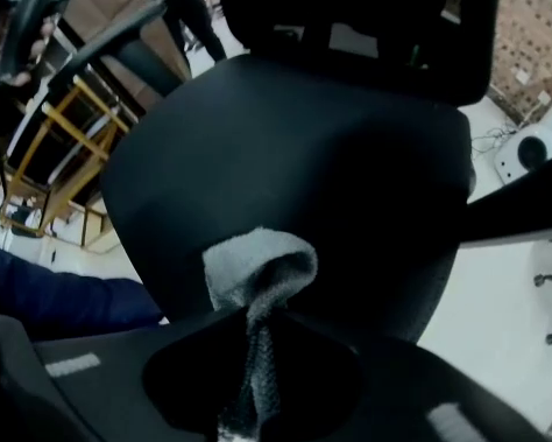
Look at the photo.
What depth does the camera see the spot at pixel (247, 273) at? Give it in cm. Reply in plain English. It's 10 centimetres away.
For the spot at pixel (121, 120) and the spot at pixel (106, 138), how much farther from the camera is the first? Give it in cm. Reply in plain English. The spot at pixel (121, 120) is farther by 9 centimetres.
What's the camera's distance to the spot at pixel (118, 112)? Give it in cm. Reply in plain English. Roughly 52 centimetres from the viewpoint.
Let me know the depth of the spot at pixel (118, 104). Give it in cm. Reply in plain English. It's 49 centimetres away.
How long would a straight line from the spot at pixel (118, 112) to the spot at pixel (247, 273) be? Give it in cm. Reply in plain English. About 93 centimetres.
